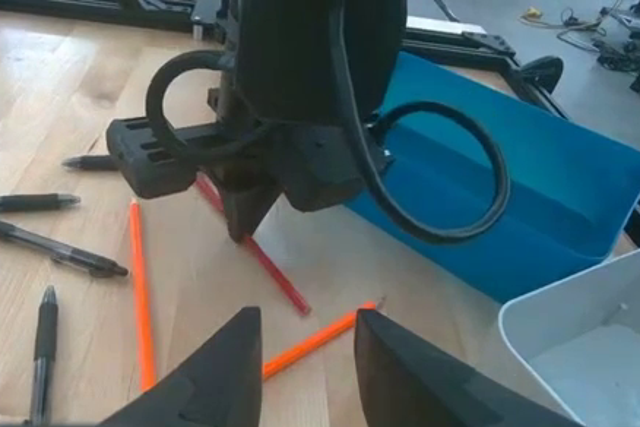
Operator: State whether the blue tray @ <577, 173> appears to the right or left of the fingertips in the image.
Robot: Right
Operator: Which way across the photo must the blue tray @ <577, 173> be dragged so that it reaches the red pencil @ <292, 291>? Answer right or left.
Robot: Left
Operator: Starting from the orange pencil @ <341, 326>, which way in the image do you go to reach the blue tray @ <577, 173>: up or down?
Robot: Up
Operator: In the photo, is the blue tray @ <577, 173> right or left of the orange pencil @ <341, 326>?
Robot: Right
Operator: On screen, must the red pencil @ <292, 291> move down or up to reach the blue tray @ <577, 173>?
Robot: Up
